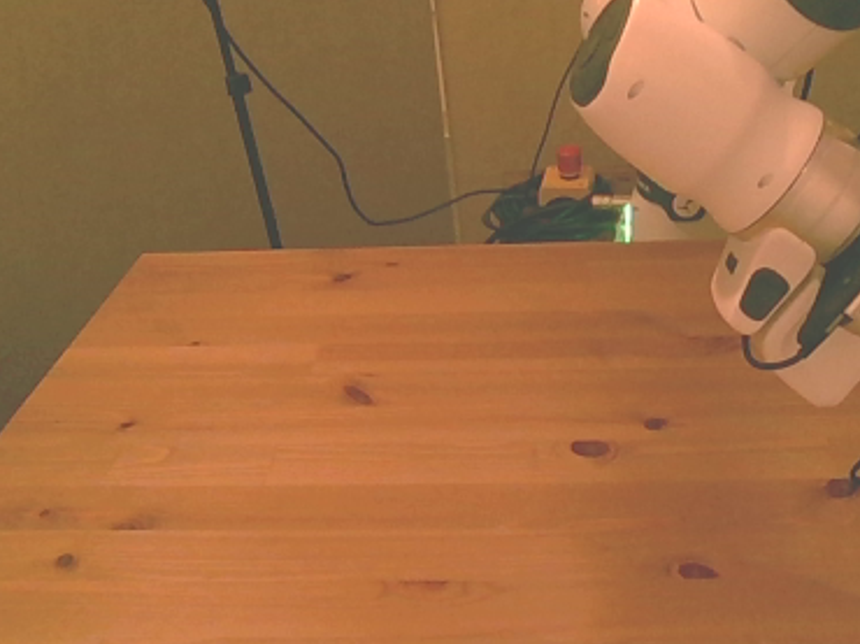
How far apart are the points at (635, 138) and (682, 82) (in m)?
0.039
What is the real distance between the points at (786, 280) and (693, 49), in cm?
14.1
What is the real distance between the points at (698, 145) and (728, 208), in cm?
4.6
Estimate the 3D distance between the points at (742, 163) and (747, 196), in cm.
1.9
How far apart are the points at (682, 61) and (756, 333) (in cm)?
16.6
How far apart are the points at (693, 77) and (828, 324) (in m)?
0.176
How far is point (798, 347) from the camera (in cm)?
56.3
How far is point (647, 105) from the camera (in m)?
0.491
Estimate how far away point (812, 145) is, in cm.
51.2
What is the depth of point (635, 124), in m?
0.499
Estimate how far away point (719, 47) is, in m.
0.499
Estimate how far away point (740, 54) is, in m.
0.507
